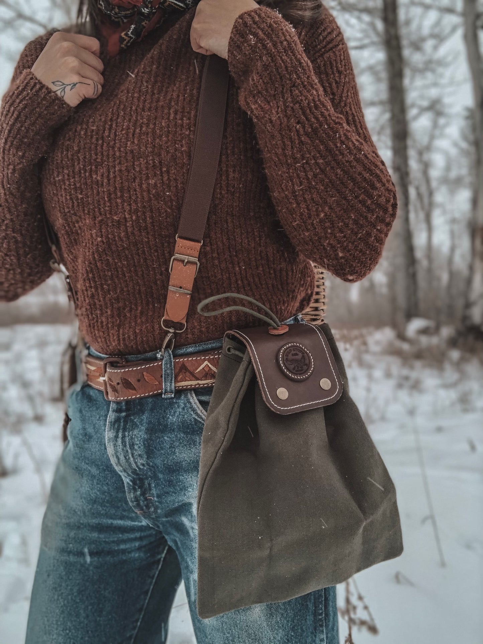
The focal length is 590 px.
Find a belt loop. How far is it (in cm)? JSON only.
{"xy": [168, 374], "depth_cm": 63.3}
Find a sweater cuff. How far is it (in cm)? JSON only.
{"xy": [263, 47], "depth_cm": 60.7}
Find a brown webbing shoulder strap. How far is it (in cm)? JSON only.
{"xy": [197, 196], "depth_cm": 62.0}
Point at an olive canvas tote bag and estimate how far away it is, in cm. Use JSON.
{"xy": [287, 474], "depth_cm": 56.0}
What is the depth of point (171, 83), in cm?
67.8
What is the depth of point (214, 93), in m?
0.64
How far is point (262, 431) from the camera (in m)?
0.58
